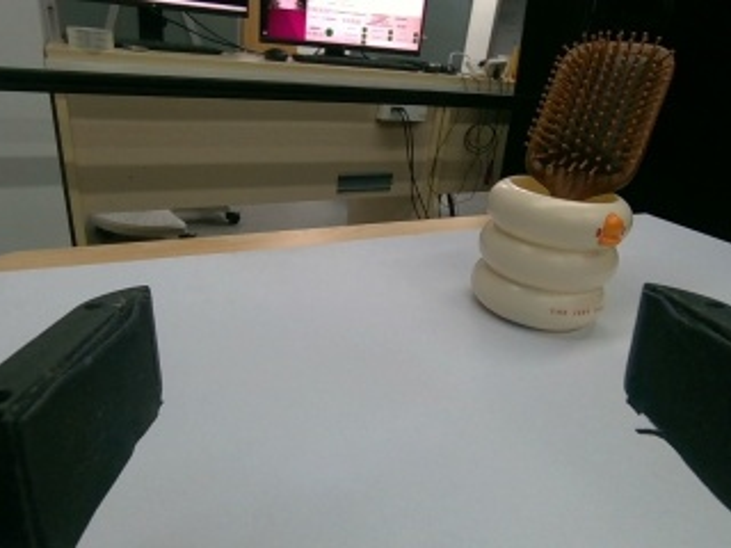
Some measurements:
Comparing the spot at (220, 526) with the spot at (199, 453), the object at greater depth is the spot at (199, 453).
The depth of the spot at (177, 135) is 135.6 cm.
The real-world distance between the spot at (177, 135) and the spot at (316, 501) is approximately 133.8 cm.
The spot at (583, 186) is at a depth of 38.4 cm.
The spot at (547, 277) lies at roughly 35.7 cm from the camera.
